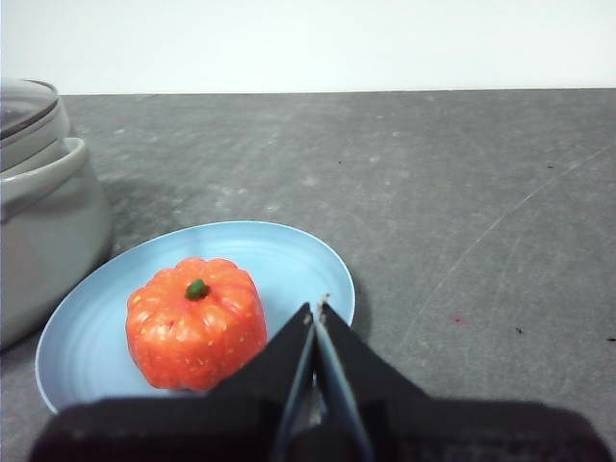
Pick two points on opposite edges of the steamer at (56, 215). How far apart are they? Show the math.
True size ≈ 16.3 cm
Opposite edges: (56, 89), (56, 305)
Size in the image = 305 - 89 = 216 px
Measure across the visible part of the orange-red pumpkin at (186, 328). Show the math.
True size ≈ 7.7 cm
Opposite edges: (135, 363), (253, 284)
Size in the image = √((253 - 135)² + (363 - 284)²) = 142 px
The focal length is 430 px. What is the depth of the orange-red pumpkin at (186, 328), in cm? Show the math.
Distance = focal length · true size / size in the image = 430 · 7.7 / 142 = 23.3 cm
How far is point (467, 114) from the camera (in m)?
0.607
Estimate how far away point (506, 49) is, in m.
0.665
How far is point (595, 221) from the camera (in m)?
0.366
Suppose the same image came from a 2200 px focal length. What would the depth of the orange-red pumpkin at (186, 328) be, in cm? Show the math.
Distance = focal length · true size / size in the image = 2200 · 7.7 / 142 = 119.3 cm
